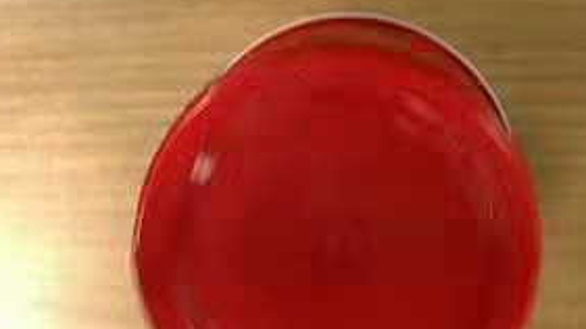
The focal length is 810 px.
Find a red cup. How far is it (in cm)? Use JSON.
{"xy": [340, 242], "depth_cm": 12.3}
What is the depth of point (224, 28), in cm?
23.8
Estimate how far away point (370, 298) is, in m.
0.123
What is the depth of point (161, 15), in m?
0.240
